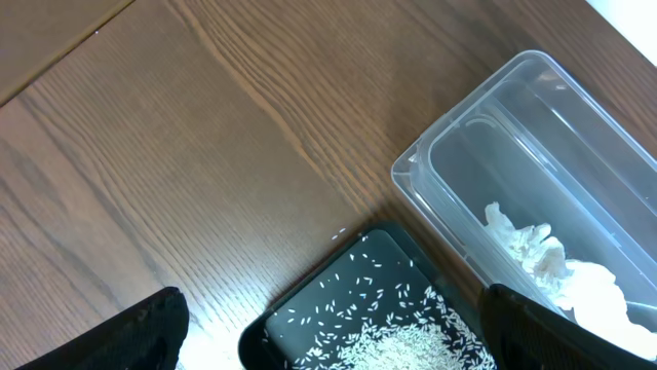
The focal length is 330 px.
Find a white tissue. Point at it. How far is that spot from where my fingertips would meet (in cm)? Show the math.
Where the fingertips would meet: at (327, 304), depth: about 9.5 cm
White tissue: at (576, 282), depth: about 29.7 cm
Forward = object depth - fingertip depth = 29.7 - 9.5 = 20.2 cm
Right of the fingertips: about 22.2 cm
Down from the fingertips: about 5.3 cm
Straight-line distance = sqrt(forward^2 + right^2 + down^2) = sqrt(20.2^2 + 22.2^2 + 5.3^2) = 30.5 cm
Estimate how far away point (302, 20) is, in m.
0.377
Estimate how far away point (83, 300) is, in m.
0.341
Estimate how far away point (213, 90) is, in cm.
36.8
